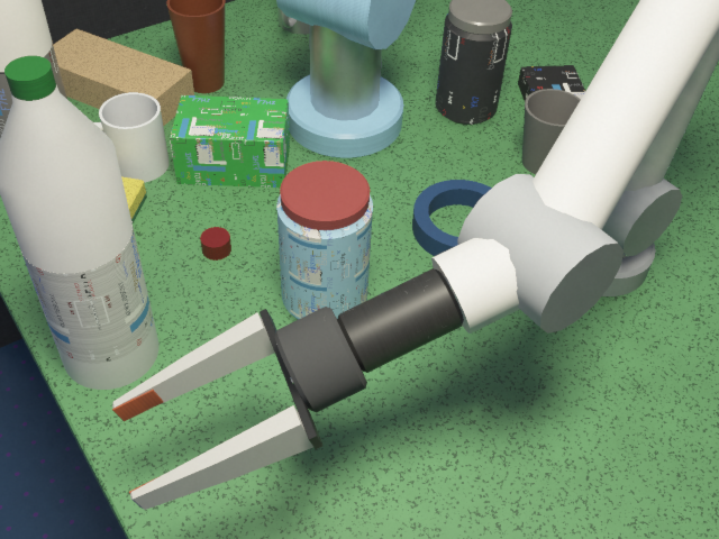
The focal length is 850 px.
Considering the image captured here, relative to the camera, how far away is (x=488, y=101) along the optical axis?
102.8cm

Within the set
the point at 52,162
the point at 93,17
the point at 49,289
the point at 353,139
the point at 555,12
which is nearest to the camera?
the point at 52,162

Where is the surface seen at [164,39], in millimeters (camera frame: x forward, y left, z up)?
(1161, 265, 312)

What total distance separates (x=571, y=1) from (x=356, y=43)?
1.614 feet

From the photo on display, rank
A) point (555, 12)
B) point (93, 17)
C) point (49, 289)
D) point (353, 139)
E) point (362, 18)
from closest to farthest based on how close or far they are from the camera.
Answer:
1. point (49, 289)
2. point (362, 18)
3. point (353, 139)
4. point (555, 12)
5. point (93, 17)

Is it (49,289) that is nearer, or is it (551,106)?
(49,289)

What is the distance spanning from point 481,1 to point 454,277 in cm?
51.7

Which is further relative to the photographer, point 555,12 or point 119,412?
point 555,12

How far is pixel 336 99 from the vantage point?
975 mm

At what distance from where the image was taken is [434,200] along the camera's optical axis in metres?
0.930

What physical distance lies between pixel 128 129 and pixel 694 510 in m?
0.659

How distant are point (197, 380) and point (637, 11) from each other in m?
0.417

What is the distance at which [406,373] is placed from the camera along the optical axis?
2.606 feet

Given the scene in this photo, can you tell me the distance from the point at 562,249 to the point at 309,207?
249 mm

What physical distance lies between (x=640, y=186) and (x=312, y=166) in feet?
0.992

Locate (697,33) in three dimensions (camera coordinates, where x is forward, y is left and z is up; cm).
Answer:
(59.9, -23.7, 16.6)

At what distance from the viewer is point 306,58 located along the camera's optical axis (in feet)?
3.743

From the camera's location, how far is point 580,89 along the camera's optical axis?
1.066 m

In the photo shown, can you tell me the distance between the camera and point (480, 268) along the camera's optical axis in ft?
1.896

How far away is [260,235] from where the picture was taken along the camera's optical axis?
0.912 meters

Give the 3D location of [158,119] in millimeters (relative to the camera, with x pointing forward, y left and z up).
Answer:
(929, 218, 163)

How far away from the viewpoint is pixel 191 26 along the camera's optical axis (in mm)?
1001

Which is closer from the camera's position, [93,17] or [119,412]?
[119,412]
